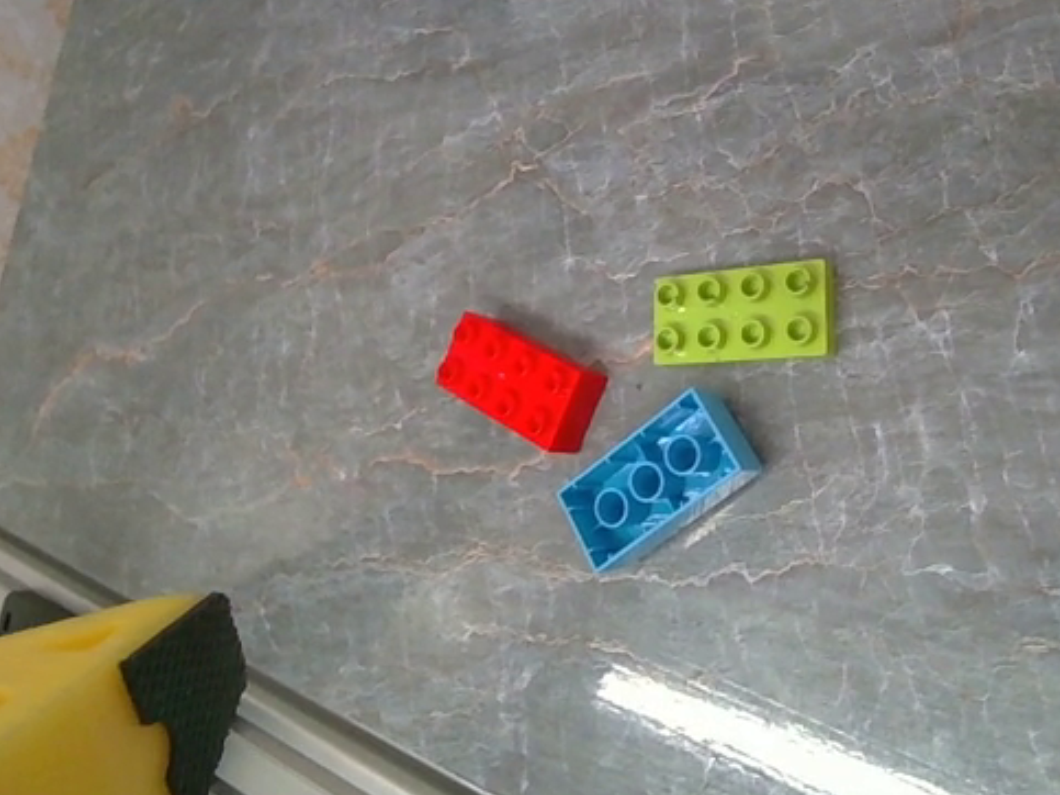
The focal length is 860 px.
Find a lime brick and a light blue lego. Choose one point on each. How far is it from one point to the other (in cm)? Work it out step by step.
Lime brick: at (740, 312), depth ≈ 29.0 cm
Light blue lego: at (685, 460), depth ≈ 28.5 cm
Gap in the image plane ≈ 5.2 cm
Depth gap = 29.0 − 28.5 = 0.5 cm
Total distance = √(gap in the image plane² + depth gap²) = √(5.2² + 0.5²) = 5.2 cm
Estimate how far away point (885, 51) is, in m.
0.290
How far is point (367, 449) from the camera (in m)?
0.381
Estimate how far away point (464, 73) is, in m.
0.391
